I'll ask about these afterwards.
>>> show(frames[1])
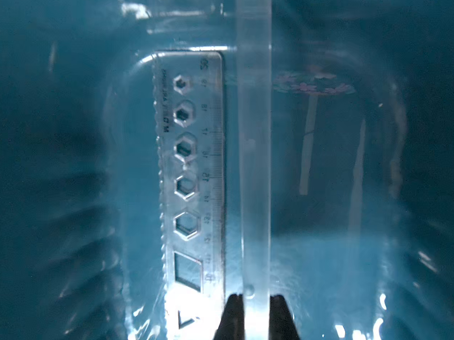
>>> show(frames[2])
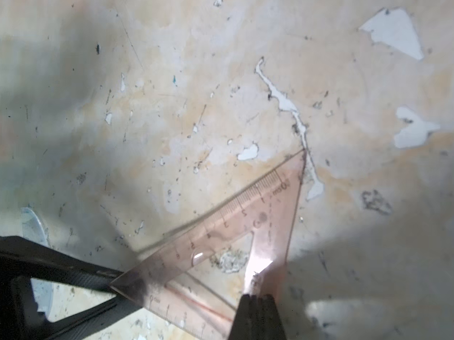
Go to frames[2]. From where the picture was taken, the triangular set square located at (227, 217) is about 105 millimetres away.
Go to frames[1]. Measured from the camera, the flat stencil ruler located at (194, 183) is 121 millimetres away.
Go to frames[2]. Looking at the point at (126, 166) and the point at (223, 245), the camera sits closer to the point at (223, 245).
